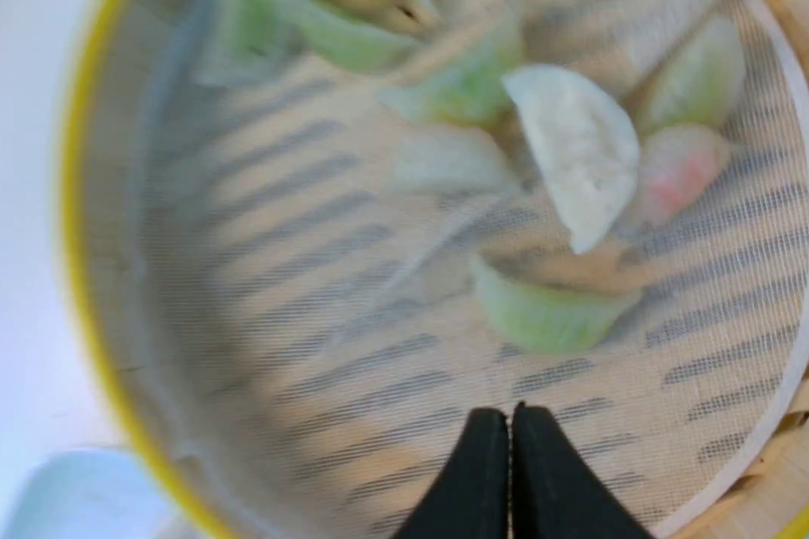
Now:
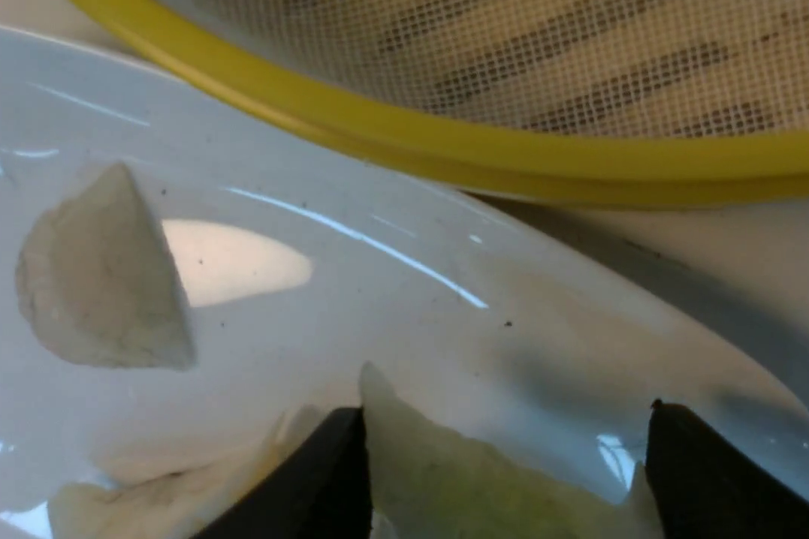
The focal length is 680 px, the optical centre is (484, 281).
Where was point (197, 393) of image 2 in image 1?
out of view
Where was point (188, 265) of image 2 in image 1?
out of view
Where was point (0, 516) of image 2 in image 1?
out of view
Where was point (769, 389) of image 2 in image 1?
out of view
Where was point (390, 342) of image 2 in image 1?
out of view
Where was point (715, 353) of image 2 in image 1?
out of view
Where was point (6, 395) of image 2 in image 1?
out of view
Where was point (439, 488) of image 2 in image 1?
out of view
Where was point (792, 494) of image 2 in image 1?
on the gripper
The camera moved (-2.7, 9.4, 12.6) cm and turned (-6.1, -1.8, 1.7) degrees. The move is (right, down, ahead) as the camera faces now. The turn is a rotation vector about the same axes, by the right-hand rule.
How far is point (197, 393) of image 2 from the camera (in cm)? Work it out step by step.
Same point in image 1: out of view, so can't triangulate
Depth by eye ≈ 16.9 cm
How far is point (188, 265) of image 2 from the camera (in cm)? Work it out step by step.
Same point in image 1: out of view, so can't triangulate
Depth by eye ≈ 16.7 cm
